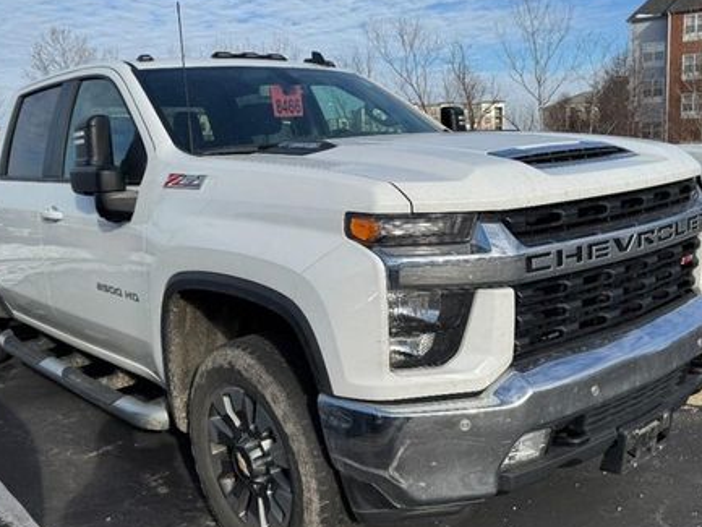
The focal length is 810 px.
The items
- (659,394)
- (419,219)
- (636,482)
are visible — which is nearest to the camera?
(419,219)

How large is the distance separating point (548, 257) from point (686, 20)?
5862 cm

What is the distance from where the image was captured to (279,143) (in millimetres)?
3506

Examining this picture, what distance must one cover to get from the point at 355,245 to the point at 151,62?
6.63ft

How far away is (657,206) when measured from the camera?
3.05 metres

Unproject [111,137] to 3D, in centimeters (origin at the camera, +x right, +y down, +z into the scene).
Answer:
(-105, -55, 355)

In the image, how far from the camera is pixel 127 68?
3.80m

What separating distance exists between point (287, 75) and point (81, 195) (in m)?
1.17

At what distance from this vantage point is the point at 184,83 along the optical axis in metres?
3.72

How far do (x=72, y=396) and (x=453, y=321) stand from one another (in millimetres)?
3684

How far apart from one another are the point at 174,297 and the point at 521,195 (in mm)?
1508

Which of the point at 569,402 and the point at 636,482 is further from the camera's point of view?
the point at 636,482

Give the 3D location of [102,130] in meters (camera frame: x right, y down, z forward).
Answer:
(-1.01, -0.54, 3.32)

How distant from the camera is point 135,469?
13.5ft

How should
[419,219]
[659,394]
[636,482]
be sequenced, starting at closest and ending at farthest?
[419,219]
[659,394]
[636,482]

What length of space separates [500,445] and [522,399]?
0.15 metres

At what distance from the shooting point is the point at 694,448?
3995mm

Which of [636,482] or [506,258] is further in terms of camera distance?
[636,482]

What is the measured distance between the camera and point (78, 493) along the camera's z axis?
12.7 ft

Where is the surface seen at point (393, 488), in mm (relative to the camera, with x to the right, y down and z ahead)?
(127, 679, 2425)

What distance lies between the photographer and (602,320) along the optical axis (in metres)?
2.81

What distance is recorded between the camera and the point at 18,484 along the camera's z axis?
401 cm
